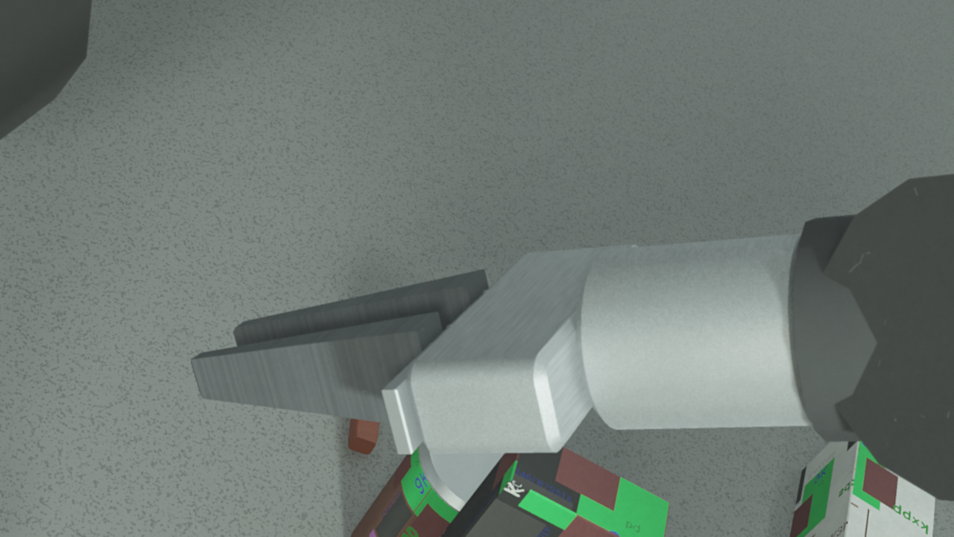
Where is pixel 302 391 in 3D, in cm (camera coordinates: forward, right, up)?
(53.4, -6.6, -4.6)

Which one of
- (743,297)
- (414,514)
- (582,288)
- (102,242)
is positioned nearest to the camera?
(743,297)

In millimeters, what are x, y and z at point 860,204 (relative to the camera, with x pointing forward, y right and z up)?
(1399, 380, 63)

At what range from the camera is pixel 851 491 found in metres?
0.954

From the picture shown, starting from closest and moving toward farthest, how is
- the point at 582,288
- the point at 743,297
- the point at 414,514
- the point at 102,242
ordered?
the point at 743,297, the point at 582,288, the point at 414,514, the point at 102,242

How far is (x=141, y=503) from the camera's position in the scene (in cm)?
78.7

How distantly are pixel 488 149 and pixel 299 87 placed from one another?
16.7 cm

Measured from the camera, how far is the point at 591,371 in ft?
1.550

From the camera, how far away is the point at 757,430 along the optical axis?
1080 millimetres

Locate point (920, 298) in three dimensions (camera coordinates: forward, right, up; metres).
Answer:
(0.412, 0.129, -0.009)

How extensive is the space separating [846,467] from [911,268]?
60.5 cm

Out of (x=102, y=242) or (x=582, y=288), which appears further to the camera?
(x=102, y=242)

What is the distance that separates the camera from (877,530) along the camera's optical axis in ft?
3.074

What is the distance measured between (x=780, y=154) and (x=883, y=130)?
0.204 meters

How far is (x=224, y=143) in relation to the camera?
102.7 cm

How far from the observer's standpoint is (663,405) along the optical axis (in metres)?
0.469

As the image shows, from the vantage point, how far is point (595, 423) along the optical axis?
100.2 centimetres

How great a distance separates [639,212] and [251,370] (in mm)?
711

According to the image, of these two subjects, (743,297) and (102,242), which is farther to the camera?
(102,242)

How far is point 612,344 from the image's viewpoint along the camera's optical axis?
0.468m

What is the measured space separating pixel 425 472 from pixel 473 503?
0.145 feet

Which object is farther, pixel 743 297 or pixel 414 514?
pixel 414 514

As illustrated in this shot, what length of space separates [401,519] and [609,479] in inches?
5.31
